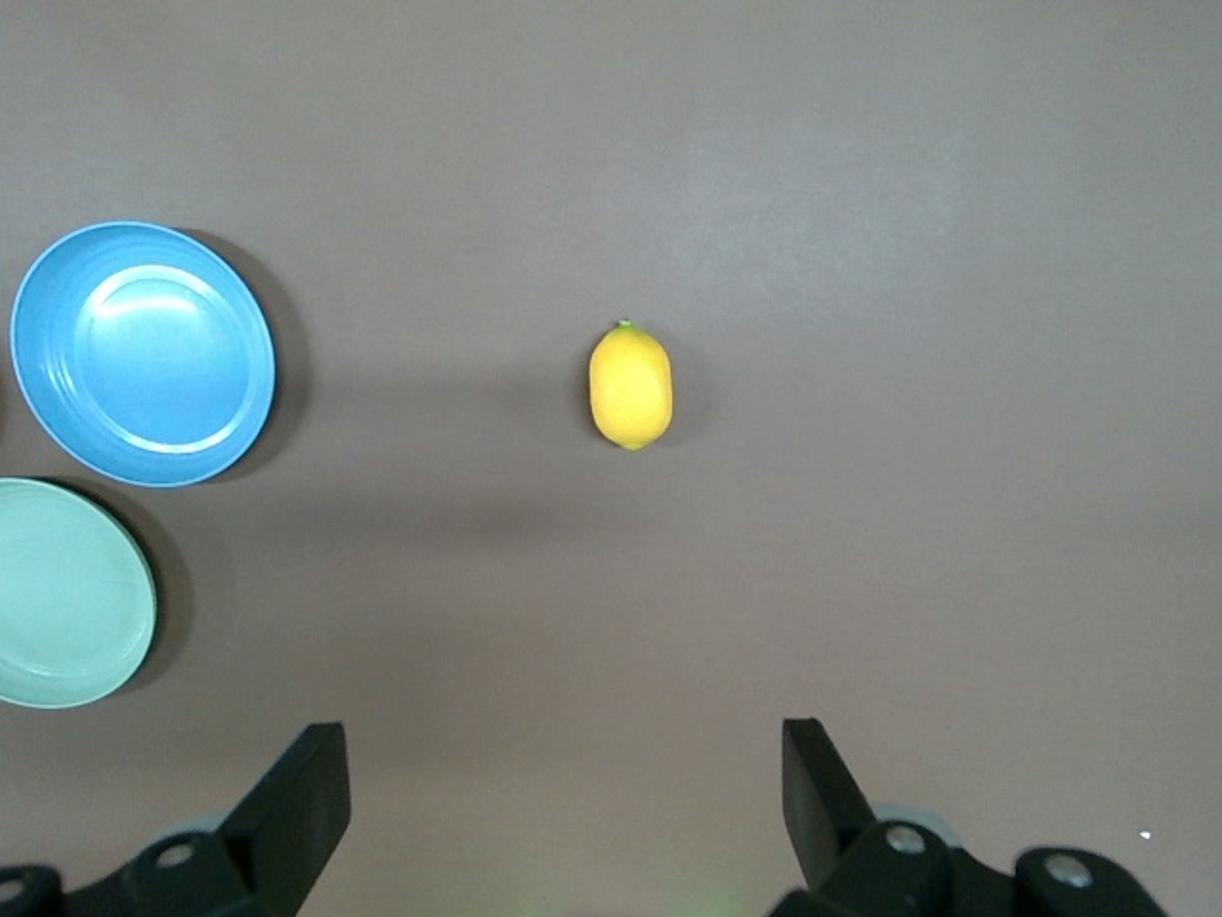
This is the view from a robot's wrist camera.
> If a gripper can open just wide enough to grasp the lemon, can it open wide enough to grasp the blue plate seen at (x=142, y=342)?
No
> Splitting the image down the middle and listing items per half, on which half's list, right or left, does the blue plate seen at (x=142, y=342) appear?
Left
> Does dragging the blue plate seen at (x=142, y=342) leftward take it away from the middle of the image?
Yes
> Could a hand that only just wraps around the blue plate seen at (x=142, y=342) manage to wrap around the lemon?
Yes
